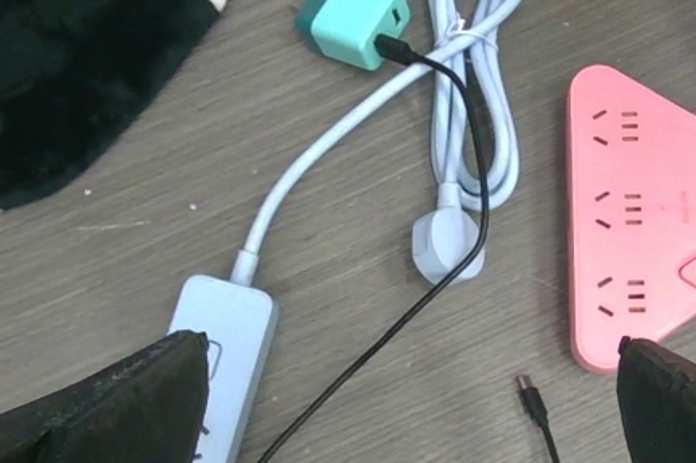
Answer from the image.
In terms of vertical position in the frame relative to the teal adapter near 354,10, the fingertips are further down.
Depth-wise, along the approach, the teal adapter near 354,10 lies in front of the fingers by 238 mm.
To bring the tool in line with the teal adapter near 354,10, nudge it left.
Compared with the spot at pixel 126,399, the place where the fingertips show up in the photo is higher.
